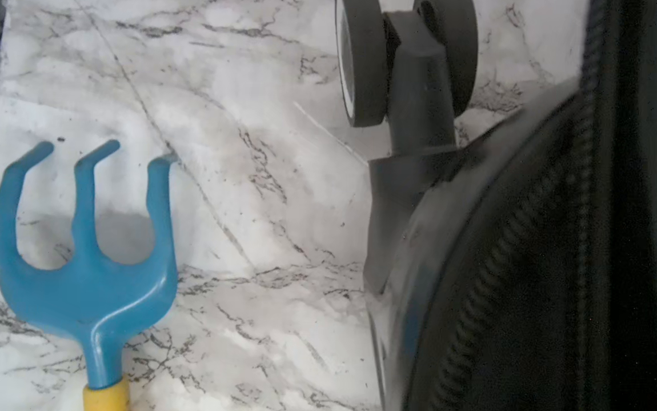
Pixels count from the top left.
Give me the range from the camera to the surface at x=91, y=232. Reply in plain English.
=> The surface at x=91, y=232 is at a depth of 19.2 cm.
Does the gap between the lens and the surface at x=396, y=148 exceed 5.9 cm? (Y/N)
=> Y.
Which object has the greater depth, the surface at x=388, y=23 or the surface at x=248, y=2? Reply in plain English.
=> Seen from the camera, of the surface at x=388, y=23 and the surface at x=248, y=2 the further one is the surface at x=248, y=2.
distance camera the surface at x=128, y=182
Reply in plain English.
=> Measured from the camera, the surface at x=128, y=182 is 21.3 cm away.
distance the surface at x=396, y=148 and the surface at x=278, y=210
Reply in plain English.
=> Measured point to point, the surface at x=396, y=148 and the surface at x=278, y=210 are 8.9 cm apart.
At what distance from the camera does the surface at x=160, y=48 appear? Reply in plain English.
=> The distance from the camera to the surface at x=160, y=48 comes out to 21.0 cm.
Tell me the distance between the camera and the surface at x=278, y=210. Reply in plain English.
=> Relative to the camera, the surface at x=278, y=210 sits at a depth of 21.2 cm.
